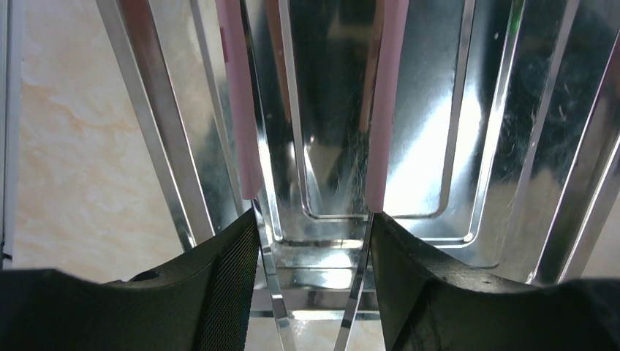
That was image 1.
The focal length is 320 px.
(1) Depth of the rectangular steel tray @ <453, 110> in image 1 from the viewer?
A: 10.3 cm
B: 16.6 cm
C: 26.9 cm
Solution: B: 16.6 cm
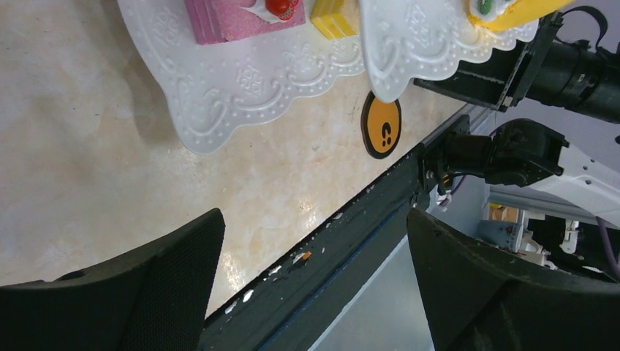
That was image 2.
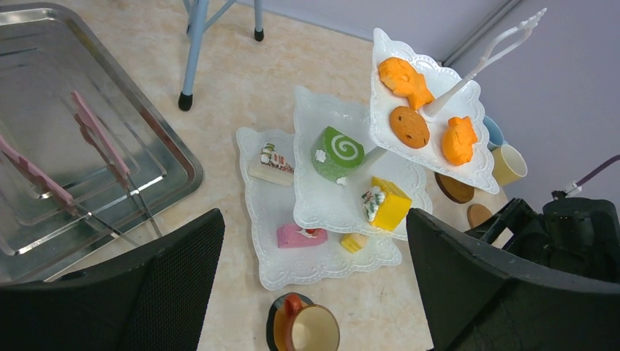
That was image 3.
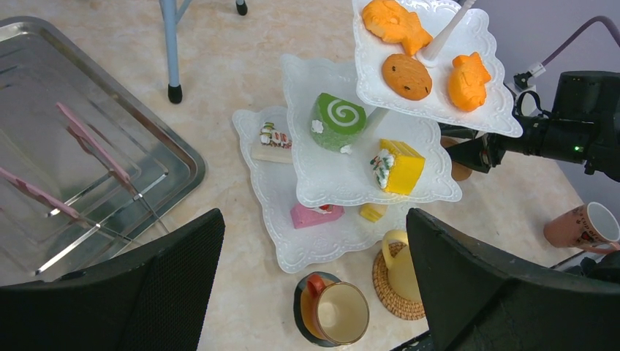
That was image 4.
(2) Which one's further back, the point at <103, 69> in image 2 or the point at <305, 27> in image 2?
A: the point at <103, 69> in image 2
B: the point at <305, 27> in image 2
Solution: B: the point at <305, 27> in image 2
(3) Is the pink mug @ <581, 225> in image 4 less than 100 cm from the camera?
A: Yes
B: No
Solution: A: Yes
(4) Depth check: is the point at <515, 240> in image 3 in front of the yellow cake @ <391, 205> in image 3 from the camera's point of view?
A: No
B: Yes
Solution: A: No
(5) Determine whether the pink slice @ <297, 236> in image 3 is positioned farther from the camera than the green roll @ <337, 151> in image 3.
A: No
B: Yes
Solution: B: Yes
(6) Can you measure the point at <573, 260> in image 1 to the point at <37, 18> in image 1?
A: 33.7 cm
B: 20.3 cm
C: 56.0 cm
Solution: A: 33.7 cm
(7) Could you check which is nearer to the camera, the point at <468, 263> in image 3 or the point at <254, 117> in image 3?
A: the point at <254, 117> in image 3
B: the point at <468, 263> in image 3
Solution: B: the point at <468, 263> in image 3
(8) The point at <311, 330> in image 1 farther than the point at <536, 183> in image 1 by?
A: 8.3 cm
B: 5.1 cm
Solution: A: 8.3 cm
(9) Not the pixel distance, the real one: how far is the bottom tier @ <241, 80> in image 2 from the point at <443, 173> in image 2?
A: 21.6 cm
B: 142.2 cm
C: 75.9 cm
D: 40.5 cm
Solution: D: 40.5 cm
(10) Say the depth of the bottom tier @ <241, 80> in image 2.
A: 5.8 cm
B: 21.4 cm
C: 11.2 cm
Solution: B: 21.4 cm
